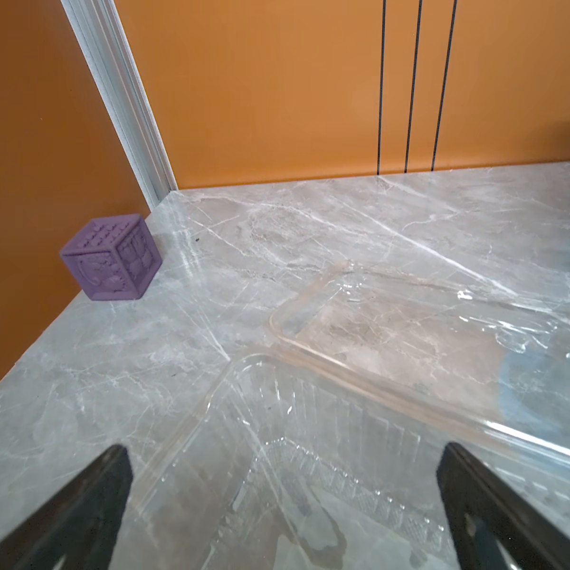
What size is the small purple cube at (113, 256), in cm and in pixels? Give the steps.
Physical span ~ 8.8 cm
Endpoints: (90, 221), (140, 296)
Apparent span = sqrt((140 - 90)**2 + (296 - 221)**2) = 90 px
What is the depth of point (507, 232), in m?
0.301
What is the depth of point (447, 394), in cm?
19.1
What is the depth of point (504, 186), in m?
0.362
